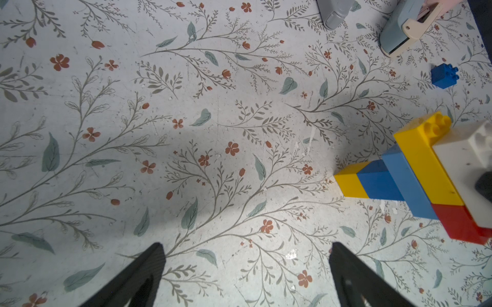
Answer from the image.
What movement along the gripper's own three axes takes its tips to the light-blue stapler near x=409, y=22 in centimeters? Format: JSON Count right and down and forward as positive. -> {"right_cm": 26.9, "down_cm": -14.0, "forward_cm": 28.1}
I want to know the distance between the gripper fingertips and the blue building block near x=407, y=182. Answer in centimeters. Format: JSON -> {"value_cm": 16.0}
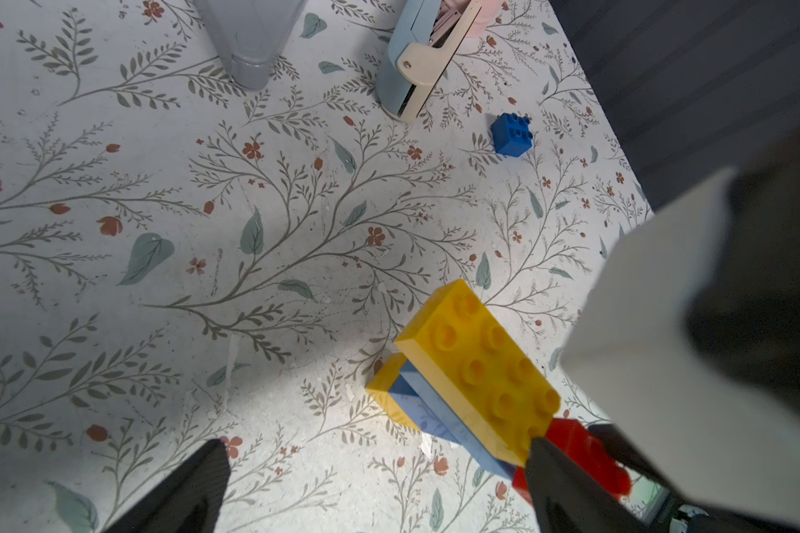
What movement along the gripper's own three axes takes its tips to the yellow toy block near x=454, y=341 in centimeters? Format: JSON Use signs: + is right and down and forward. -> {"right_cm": 3.0, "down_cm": -1.5, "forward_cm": 3.2}
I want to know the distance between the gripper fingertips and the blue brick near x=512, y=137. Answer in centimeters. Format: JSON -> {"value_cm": 31.4}
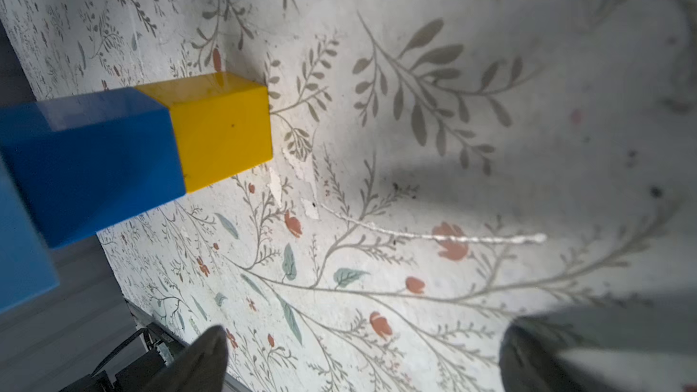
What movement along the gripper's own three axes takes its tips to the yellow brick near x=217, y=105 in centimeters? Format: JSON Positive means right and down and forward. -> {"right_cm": -5.6, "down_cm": -5.2, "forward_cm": 5.2}
